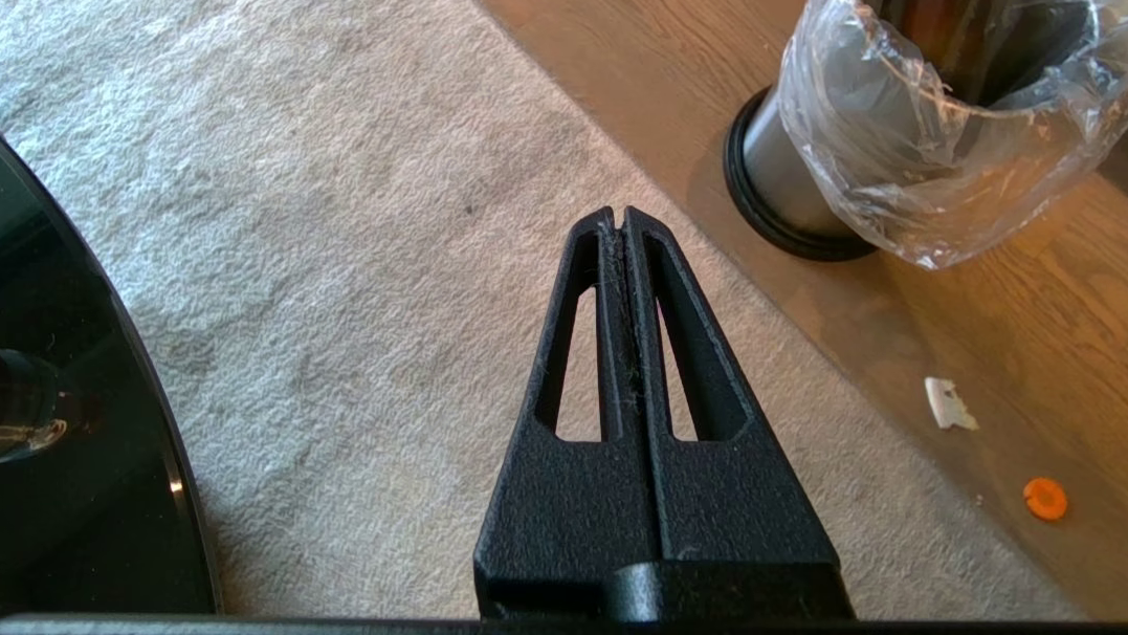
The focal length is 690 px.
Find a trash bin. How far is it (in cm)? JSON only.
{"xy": [985, 36], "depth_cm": 59.1}
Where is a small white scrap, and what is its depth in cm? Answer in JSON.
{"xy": [943, 397], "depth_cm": 74.7}
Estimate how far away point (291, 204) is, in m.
0.786
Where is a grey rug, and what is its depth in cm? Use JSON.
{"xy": [324, 170], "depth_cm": 80.1}
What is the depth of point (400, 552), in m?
0.678
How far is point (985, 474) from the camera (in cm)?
72.3
